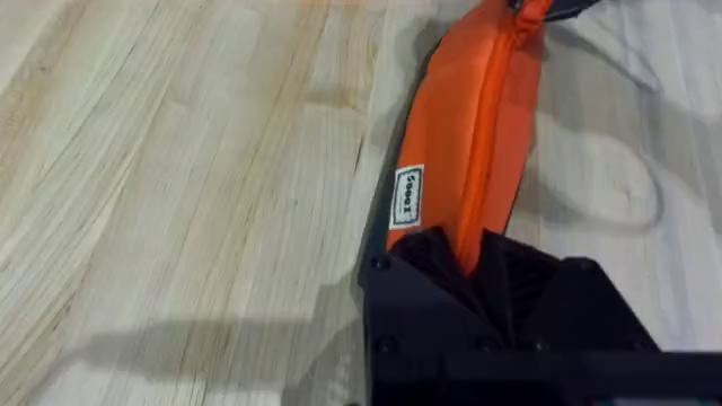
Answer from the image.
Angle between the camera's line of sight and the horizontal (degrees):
65
